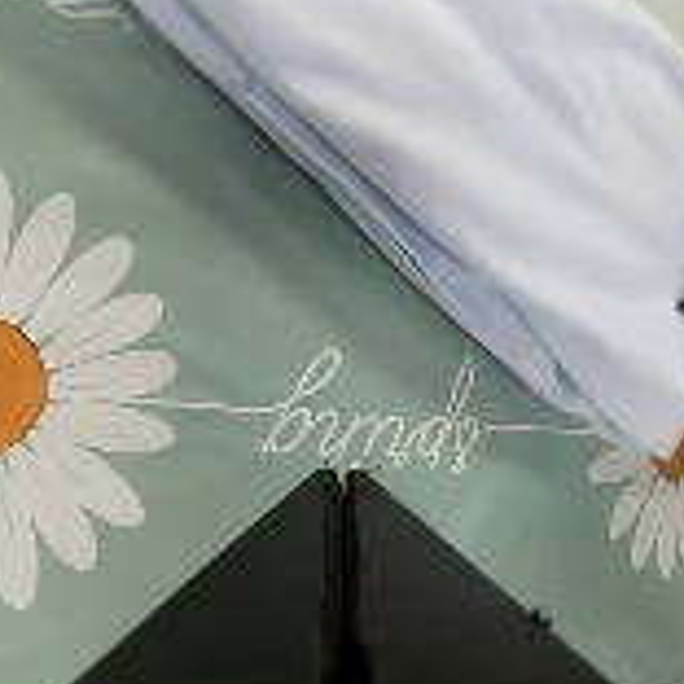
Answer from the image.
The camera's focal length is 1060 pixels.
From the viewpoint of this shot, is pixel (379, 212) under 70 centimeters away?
Yep
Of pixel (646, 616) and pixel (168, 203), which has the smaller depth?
pixel (168, 203)
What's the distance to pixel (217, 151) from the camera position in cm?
About 33.7 centimeters from the camera.
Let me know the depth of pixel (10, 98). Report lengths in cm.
I'd say 29.7 centimeters.
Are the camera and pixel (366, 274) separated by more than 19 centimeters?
Yep
